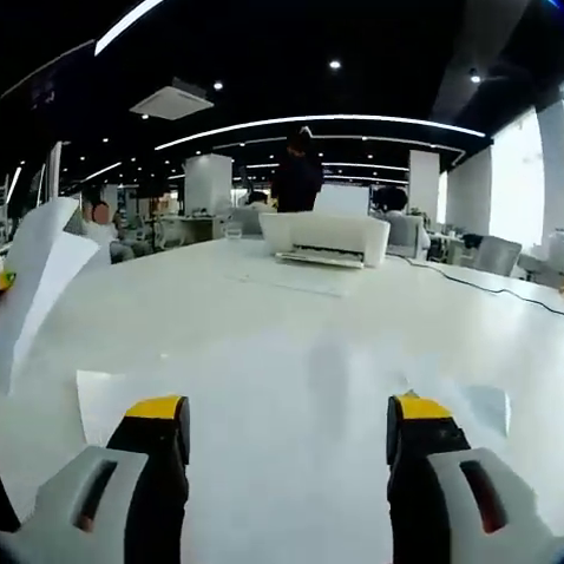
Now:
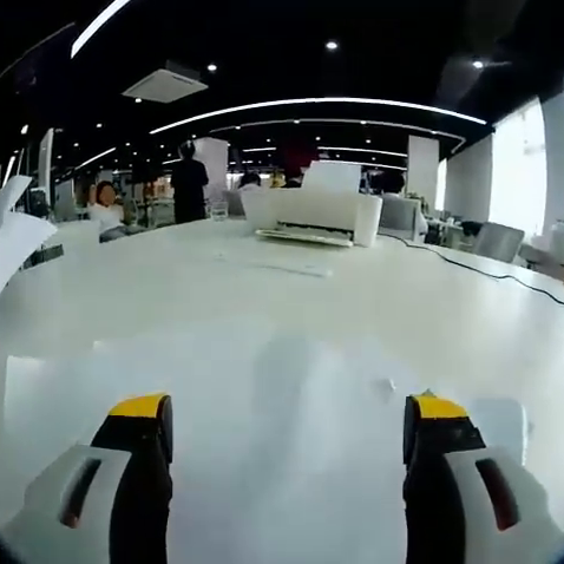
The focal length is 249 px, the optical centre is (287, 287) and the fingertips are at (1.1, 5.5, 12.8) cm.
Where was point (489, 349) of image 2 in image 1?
[482, 358]
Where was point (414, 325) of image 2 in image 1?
[419, 339]
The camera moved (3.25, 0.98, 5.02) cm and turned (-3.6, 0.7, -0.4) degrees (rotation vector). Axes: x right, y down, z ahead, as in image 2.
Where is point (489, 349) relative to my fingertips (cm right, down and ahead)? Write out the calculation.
Same point in image 1: (482, 358)
Lens distortion: too large to triangulate
Estimated depth ≈ 20.9 cm
Right of the camera ≈ 23.1 cm
Down from the camera ≈ 7.2 cm
Offset = (right, down, depth) − fingertips = (23.1, 7.2, 20.9) − (1.1, 5.5, 12.8) = (22.0, 1.7, 8.1) cm
Between the fingers? no
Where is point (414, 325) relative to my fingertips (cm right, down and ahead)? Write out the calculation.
Same point in image 1: (419, 339)
Lens distortion: too large to triangulate
Estimated depth ≈ 26.8 cm
Right of the camera ≈ 15.2 cm
Down from the camera ≈ 4.5 cm
Offset = (right, down, depth) − fingertips = (15.2, 4.5, 26.8) − (1.1, 5.5, 12.8) = (14.1, -1.0, 14.0) cm
Between the fingers? no
